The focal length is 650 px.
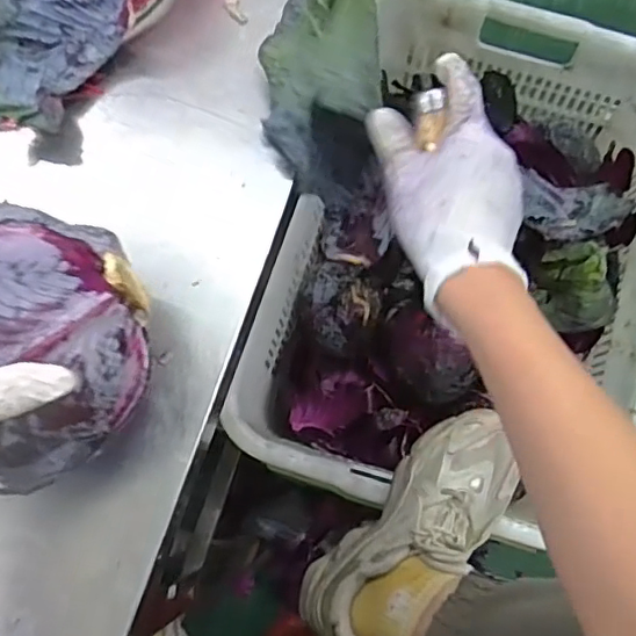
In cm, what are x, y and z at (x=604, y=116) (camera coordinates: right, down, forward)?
(34.8, -24.5, 77.9)

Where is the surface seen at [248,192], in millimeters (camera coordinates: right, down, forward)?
(-46, -84, 437)

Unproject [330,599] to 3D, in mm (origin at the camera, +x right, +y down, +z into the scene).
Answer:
(11, 244, 556)

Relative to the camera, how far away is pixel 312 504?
1.106 meters

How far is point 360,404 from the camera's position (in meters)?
0.762

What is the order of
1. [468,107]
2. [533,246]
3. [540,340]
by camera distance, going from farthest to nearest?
[533,246] → [468,107] → [540,340]

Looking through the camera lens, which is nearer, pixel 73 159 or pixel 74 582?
pixel 74 582

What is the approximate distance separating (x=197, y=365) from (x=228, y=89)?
19.1cm

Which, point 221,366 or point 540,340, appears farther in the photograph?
point 221,366

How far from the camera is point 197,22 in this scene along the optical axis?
466 mm

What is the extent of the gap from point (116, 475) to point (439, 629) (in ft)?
0.825

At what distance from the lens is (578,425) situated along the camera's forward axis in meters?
0.276

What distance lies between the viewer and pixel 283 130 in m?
0.432

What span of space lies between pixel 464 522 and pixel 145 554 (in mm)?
276

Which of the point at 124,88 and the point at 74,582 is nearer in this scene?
the point at 74,582

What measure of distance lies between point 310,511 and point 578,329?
0.587 metres

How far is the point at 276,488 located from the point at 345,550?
1.628 feet

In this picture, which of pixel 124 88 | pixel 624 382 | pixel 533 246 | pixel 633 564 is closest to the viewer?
pixel 633 564

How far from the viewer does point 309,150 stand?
43.6 cm

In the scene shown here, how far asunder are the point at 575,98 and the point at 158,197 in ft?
1.826

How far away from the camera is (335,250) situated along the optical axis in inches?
18.95

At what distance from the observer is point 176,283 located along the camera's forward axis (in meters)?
0.424

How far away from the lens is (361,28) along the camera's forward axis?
1.353 feet
